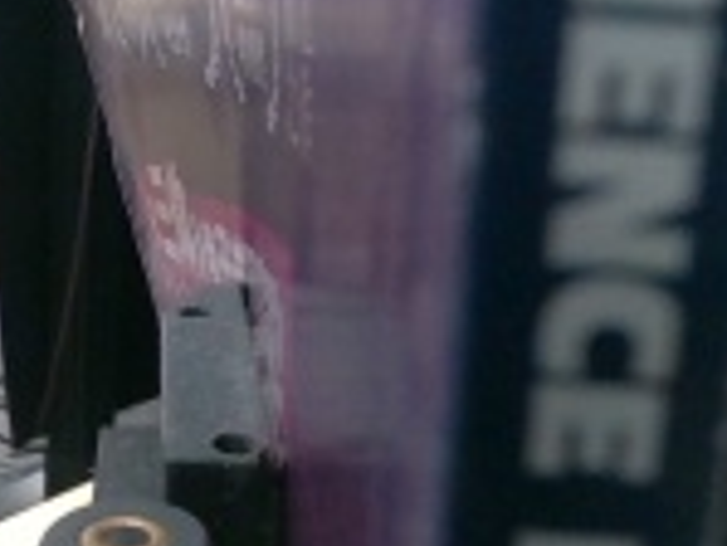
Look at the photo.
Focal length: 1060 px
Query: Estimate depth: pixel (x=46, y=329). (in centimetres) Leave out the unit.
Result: 159.5
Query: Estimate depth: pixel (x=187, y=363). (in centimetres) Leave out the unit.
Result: 10.2
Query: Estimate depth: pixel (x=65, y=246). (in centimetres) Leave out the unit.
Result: 155.7
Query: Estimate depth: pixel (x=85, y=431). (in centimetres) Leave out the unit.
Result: 162.9
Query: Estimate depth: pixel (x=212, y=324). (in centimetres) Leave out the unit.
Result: 11.5
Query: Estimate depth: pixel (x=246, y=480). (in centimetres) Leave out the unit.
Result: 8.6
